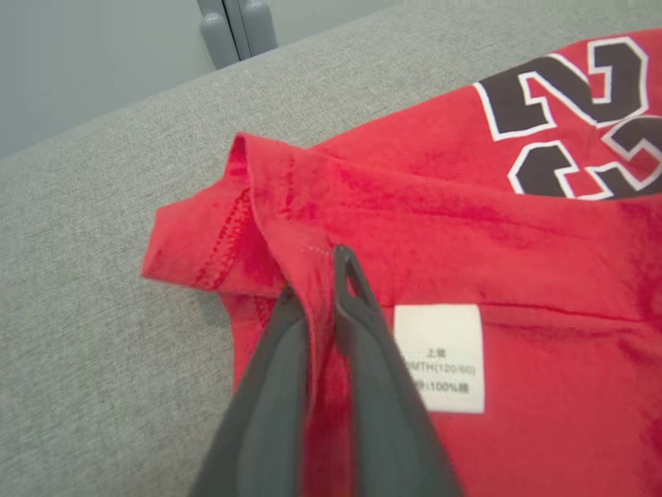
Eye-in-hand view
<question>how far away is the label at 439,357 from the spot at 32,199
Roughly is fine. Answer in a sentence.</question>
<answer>That's roughly 8 inches.</answer>
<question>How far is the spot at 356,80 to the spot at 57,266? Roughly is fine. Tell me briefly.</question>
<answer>Around 7 inches.</answer>
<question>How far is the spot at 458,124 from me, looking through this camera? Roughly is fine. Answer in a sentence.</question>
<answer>It's 6 inches away.</answer>
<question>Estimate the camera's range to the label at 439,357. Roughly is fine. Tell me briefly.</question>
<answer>Roughly 4 inches.</answer>
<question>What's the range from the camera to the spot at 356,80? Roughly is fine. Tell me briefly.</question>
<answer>7 inches.</answer>
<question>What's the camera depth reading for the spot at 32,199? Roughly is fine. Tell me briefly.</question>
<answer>6 inches.</answer>
